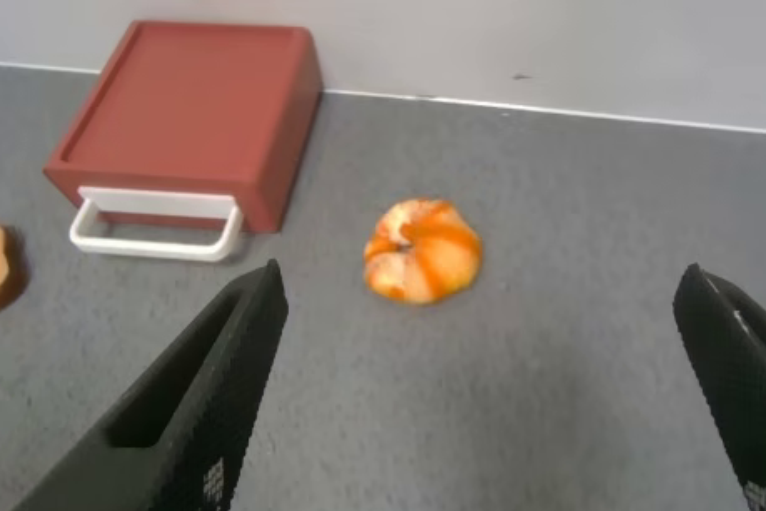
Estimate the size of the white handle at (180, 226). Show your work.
Actual size: about 15.6 cm
Edge pixels: (73, 219), (240, 230)
Size in the image = sqrt((240 - 73)^2 + (230 - 219)^2) = 167 px
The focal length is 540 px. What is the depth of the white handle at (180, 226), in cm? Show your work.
Distance from the camera = focal length * actual size / size in the image = 540 * 15.6 / 167 = 50.4 cm
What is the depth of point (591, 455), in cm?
42.0
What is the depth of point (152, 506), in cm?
7.0
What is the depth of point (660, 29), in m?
0.51
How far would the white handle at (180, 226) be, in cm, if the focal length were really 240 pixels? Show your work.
Distance from the camera = focal length * actual size / size in the image = 240 * 15.6 / 167 = 22.4 cm
